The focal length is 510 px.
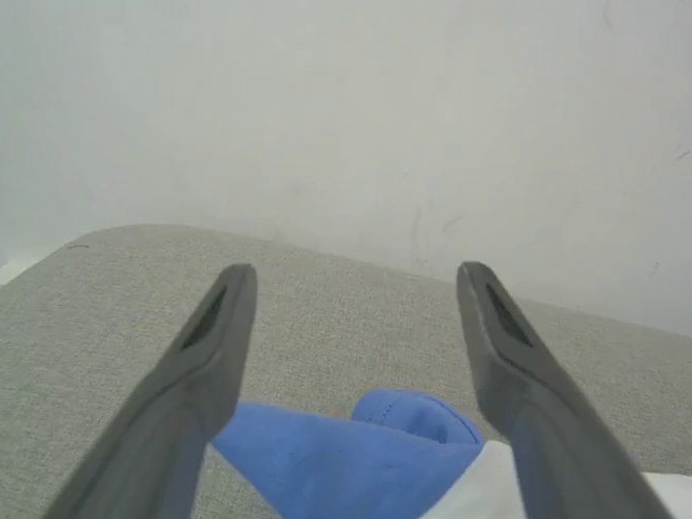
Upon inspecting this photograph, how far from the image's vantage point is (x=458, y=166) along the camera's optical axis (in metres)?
0.530

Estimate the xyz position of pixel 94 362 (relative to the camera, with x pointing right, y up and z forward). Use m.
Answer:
(-0.144, -0.058, 0.309)

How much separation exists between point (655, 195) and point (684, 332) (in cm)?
18.5

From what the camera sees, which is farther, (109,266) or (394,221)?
(394,221)

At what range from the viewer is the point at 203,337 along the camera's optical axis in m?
0.090

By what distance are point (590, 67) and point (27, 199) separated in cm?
66.7

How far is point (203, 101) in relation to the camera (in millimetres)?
545

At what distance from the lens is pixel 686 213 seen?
0.509 meters

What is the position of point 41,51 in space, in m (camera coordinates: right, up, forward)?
(-0.329, 0.224, 0.548)

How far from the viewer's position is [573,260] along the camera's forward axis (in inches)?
22.07

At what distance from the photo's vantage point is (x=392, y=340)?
0.352 metres

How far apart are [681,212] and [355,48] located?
0.373m

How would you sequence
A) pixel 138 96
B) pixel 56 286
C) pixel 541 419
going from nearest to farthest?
pixel 541 419 → pixel 56 286 → pixel 138 96

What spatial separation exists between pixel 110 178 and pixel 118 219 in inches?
2.19

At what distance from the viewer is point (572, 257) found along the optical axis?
22.02 inches

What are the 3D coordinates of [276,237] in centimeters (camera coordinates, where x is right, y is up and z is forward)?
(-8.3, 2.6, 61.7)

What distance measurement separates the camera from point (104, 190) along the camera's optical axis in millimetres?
629

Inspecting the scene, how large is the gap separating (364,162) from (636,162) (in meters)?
0.275

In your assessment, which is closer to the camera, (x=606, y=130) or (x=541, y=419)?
(x=541, y=419)

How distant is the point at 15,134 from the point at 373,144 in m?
0.425

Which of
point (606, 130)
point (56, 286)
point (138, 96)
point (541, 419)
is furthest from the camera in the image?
point (138, 96)

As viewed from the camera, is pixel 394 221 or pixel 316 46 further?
pixel 394 221

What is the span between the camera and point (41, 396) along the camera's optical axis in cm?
28.6
